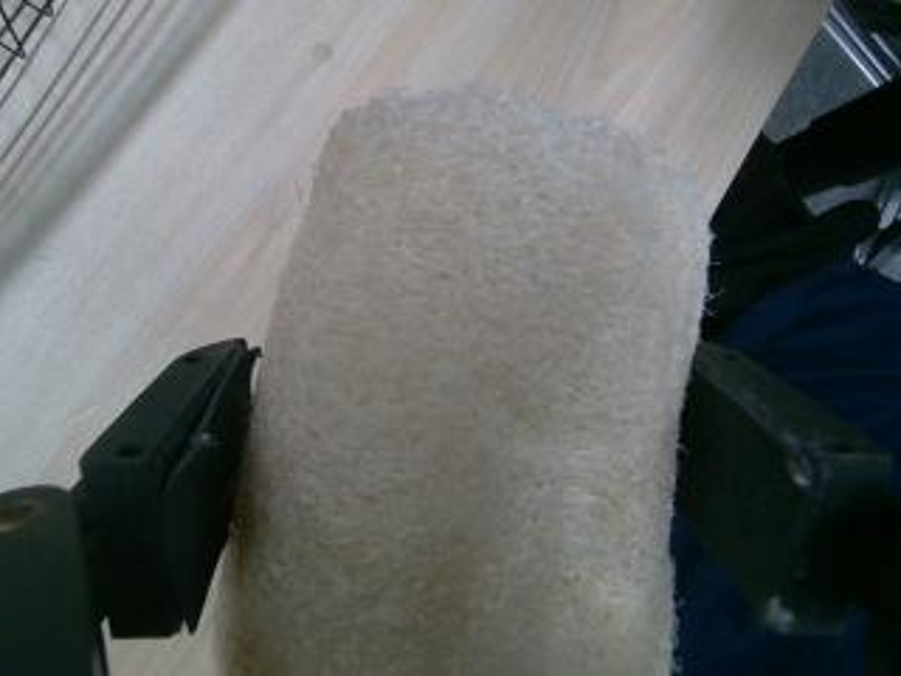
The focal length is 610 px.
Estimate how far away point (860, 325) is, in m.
0.302
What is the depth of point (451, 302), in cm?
7.5
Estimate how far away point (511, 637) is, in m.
0.072
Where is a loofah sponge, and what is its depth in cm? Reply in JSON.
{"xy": [449, 545], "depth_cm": 7.3}
